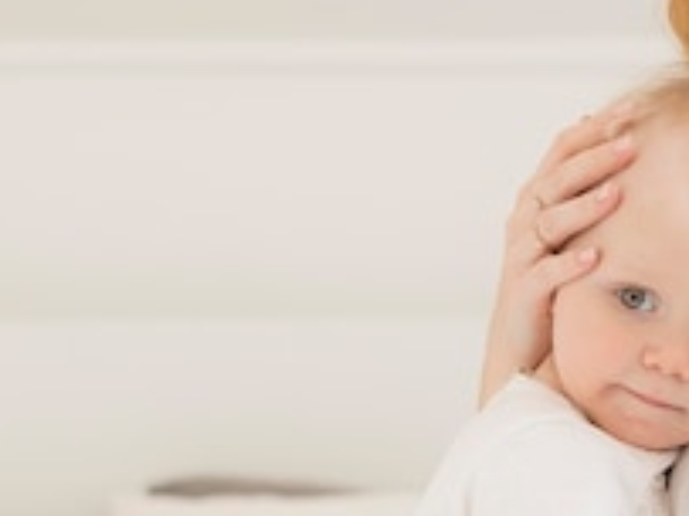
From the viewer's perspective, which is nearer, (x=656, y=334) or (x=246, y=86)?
(x=656, y=334)

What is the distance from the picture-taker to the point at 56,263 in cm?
326

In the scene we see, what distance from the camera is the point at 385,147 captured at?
3.28m

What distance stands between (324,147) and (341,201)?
0.23 ft

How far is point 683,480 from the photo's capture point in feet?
4.88

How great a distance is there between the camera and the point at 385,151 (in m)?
3.28

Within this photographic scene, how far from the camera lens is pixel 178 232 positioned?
3.26 metres

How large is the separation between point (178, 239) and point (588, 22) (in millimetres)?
569

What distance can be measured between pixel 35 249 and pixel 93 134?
16cm

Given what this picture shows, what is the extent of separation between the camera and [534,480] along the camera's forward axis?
4.80 ft

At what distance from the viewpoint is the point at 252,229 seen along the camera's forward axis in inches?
128

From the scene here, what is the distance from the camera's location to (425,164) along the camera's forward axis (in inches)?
129

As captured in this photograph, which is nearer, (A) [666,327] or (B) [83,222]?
(A) [666,327]

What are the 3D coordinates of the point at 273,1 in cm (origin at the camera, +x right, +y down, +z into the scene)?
(-9, -31, 323)

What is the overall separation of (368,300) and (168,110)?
1.11 feet

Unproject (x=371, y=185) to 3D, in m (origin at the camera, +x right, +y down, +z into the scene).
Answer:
(0.03, -0.09, 3.27)

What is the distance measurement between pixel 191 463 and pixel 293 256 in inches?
11.4

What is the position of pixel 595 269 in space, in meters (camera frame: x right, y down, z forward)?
(0.14, 0.01, 1.52)

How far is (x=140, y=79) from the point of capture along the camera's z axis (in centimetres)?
328

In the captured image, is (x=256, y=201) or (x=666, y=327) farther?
(x=256, y=201)

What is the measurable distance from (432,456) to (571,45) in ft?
1.77
